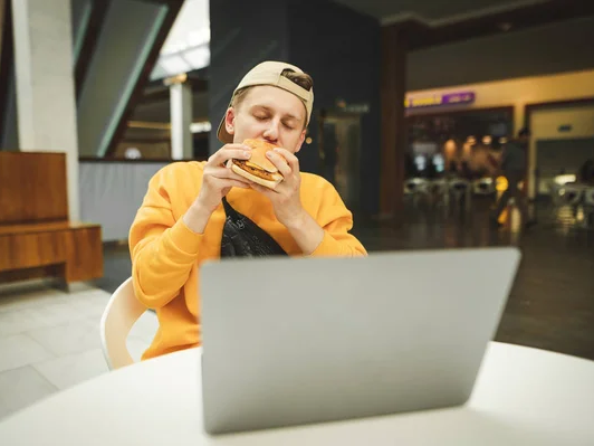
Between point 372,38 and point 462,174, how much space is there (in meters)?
7.14

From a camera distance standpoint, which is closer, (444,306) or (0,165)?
(444,306)

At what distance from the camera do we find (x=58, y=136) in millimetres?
4741

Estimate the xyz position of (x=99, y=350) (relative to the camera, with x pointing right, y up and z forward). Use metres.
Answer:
(-1.19, -0.77, 2.83)

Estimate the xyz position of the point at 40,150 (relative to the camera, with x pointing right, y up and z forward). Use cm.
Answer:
(-253, 72, 464)

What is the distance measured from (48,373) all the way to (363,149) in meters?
8.24

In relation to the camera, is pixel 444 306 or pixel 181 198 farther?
pixel 181 198

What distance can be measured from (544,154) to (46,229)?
16.8m

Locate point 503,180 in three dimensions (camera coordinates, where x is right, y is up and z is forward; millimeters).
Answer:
(3799, 782, 8384)

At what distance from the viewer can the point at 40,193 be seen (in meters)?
4.35

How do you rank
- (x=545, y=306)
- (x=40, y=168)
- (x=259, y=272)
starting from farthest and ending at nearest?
(x=40, y=168), (x=545, y=306), (x=259, y=272)

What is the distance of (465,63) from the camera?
12.9 metres

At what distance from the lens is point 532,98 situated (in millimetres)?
15920

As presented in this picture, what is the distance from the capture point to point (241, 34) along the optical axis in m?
6.89

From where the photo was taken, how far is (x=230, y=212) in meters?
1.10

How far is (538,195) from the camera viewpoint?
626 inches

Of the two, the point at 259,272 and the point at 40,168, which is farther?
the point at 40,168

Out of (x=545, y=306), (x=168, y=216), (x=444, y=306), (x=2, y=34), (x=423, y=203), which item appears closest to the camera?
(x=444, y=306)

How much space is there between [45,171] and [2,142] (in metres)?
4.36

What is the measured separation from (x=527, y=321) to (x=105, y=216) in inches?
209

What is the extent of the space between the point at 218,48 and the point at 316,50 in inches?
95.2

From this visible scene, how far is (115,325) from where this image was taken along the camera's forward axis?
41.1 inches

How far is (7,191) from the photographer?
13.6ft
